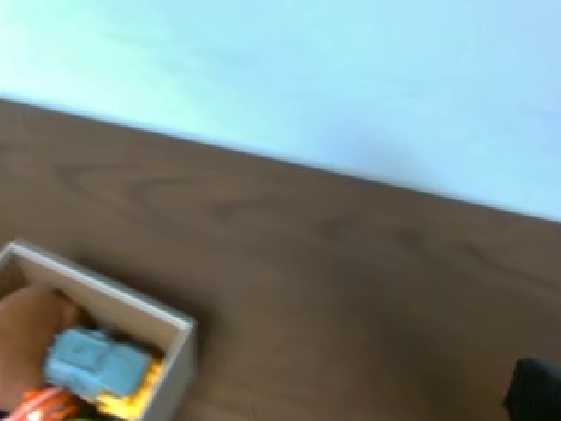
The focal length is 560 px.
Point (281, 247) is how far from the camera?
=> 0.642 metres
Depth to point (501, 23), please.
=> 0.517 metres
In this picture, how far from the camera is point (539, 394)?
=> 0.091 metres
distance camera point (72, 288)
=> 0.497 metres
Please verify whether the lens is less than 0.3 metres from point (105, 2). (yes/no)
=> No
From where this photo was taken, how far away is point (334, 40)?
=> 0.569 metres
